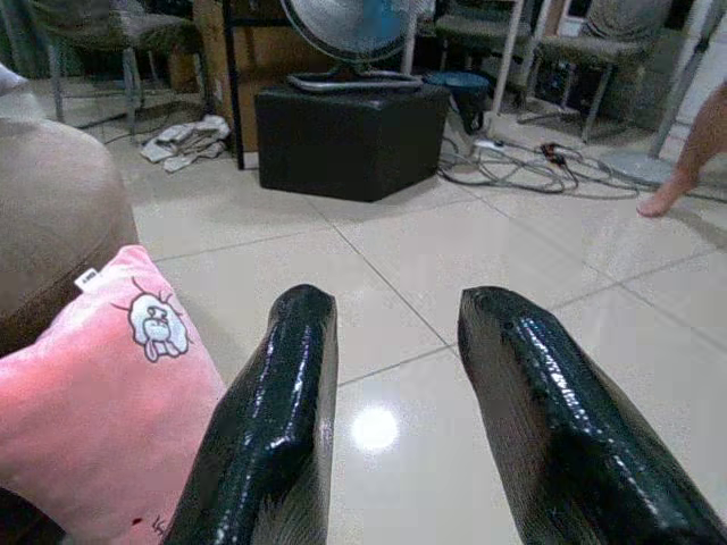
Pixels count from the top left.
Measured from the camera, the pillow near <102, 397> is 41cm away.
Measured from the camera, pixel <350, 250> is 121cm away.
Measured from the camera, pixel <368, 501> is 67cm away.
Measured from the camera, pixel <187, 333> is 53cm away.
Measured from the camera, pixel <341, 273> is 112cm away.
Measured from the camera, pixel <77, 390> is 39cm away.
